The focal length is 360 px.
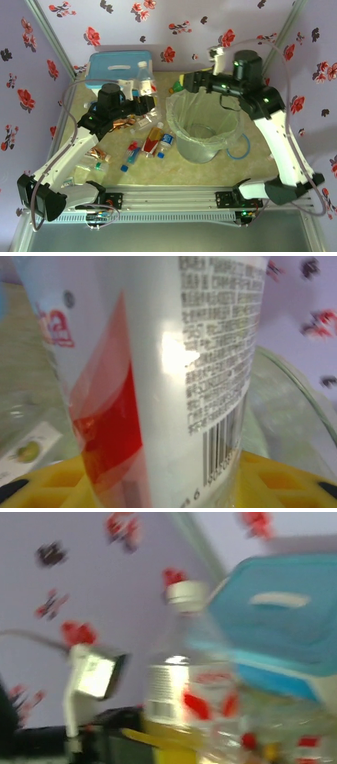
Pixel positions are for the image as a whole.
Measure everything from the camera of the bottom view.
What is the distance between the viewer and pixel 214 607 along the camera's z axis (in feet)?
2.250

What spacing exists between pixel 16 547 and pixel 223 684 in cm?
58.3

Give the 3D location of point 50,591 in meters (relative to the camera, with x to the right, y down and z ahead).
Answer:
(-0.238, -0.095, 0.764)

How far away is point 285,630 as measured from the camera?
52.8 cm

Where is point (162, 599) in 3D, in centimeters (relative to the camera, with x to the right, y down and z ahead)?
(-1.4, -9.6, 90.7)

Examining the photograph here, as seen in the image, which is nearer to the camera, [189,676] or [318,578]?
[189,676]

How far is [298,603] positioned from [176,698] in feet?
1.147

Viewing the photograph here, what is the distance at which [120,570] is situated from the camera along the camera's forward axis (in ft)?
2.745

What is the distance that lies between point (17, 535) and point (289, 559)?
514mm

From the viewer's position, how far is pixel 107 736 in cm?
27.6

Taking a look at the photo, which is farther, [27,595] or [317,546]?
[27,595]

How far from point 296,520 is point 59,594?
0.497 metres

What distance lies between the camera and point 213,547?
918 mm

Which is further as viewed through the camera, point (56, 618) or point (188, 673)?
point (56, 618)

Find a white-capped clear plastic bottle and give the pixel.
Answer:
(187,695)

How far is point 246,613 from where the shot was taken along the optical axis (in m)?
0.616

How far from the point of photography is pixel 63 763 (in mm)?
289

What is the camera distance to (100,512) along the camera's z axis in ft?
2.593
